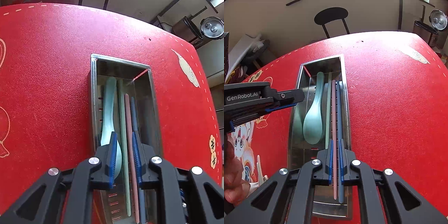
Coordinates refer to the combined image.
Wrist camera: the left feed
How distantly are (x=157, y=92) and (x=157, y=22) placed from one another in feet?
3.75

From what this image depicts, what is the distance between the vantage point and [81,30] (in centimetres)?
20.1

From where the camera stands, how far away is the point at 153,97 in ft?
0.60

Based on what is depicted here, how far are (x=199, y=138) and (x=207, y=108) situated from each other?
122mm

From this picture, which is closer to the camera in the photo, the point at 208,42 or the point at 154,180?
the point at 154,180

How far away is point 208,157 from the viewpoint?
0.961ft

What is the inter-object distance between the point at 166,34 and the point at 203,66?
1441mm

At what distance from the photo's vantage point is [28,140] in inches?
5.48

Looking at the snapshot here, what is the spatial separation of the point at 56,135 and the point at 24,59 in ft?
0.40

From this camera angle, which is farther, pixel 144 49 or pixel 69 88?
pixel 144 49

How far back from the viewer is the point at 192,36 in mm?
797

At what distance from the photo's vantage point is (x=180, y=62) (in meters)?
0.32

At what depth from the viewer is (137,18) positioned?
1010 millimetres

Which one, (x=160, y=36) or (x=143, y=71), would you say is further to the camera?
(x=160, y=36)

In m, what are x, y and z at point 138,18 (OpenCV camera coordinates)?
(0.244, -0.903, 1.022)

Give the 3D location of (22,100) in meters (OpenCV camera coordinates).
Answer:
(-0.120, -0.013, 0.144)

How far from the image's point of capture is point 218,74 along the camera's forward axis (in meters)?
1.13
